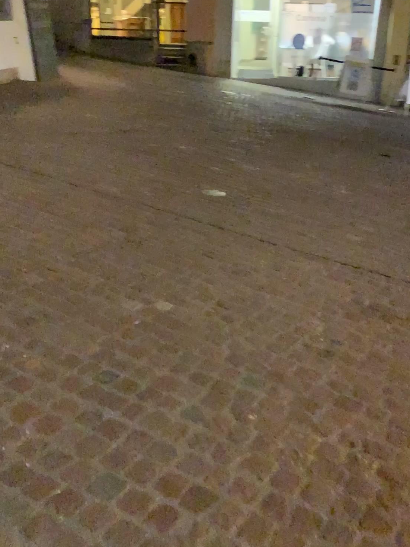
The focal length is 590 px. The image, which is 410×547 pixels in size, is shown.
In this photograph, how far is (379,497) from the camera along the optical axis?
1729 millimetres

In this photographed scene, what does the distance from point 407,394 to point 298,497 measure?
0.80 meters

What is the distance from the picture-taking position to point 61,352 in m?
2.34

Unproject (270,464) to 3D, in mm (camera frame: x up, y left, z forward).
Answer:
(-598, -206, 1831)

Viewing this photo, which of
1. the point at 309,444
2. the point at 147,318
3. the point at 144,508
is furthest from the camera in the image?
the point at 147,318

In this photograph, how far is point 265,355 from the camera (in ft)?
8.14

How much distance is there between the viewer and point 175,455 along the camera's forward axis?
1.84 m

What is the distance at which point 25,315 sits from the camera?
259 cm

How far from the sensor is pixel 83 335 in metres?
2.48

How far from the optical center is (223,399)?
2.15 m

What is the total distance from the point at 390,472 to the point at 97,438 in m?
0.94

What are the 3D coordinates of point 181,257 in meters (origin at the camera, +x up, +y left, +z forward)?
(0.09, 0.14, 3.42)

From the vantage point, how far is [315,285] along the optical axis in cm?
324

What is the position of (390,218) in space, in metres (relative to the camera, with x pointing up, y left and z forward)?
(0.44, -1.49, 4.73)

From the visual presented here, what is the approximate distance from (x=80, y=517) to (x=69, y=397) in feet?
1.86

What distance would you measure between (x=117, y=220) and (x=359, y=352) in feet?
6.41

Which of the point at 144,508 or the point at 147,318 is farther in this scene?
the point at 147,318

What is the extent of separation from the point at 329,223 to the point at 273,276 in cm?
126

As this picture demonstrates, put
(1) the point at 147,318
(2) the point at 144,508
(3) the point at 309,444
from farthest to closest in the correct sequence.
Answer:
(1) the point at 147,318
(3) the point at 309,444
(2) the point at 144,508

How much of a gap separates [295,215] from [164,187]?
3.57 ft

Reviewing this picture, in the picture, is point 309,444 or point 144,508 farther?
point 309,444

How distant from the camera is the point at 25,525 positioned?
60.7 inches
